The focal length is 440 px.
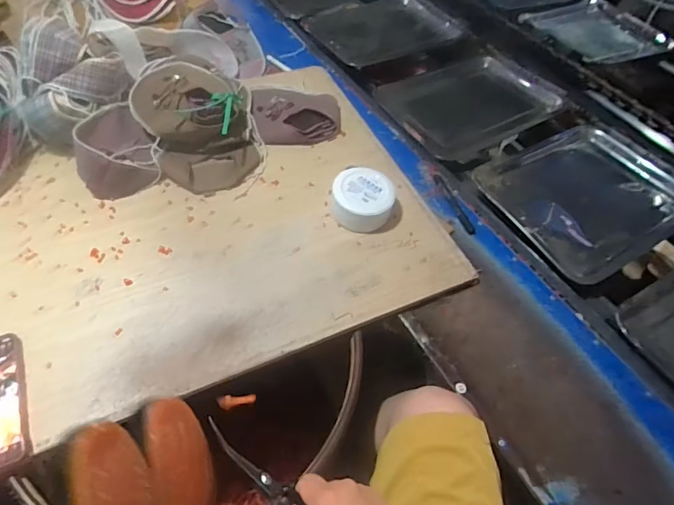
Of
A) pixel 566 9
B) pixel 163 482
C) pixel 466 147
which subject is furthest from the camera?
pixel 566 9

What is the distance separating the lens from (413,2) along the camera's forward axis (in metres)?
1.20

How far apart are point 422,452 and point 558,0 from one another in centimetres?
140.2

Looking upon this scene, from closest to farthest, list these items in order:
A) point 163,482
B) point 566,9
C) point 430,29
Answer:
point 163,482, point 430,29, point 566,9

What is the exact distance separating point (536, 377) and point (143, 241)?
2.056 ft

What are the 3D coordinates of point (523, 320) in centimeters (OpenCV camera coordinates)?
(28.9, 10.4, 71.7)

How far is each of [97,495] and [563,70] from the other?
1228 millimetres

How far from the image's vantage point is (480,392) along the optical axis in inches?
24.92

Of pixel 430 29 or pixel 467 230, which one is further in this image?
pixel 430 29

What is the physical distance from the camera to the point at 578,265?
27.39 inches

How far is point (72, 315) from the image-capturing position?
60.7 centimetres

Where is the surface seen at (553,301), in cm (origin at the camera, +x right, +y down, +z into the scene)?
(34.4, 7.6, 73.8)

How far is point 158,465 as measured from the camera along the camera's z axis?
1.163 feet

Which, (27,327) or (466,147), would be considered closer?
(27,327)

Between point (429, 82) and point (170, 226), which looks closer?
point (170, 226)

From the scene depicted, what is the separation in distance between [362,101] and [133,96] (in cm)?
48.1

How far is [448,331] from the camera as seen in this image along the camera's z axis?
0.68m

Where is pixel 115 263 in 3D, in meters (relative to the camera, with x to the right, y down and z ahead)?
(-0.340, 0.016, 0.659)

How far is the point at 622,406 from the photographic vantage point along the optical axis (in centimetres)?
65.8

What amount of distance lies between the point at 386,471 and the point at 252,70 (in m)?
0.87

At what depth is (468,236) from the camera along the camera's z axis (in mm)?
791

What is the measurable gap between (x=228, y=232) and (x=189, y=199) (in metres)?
0.10

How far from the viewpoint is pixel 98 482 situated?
0.28 meters
